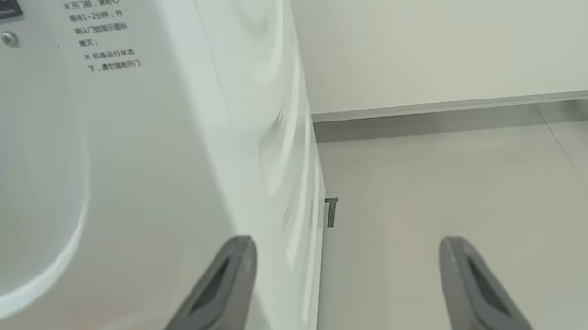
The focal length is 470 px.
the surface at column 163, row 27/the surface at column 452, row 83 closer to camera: the surface at column 163, row 27
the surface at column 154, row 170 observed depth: 29.6 centimetres
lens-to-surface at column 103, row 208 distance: 31.2 centimetres
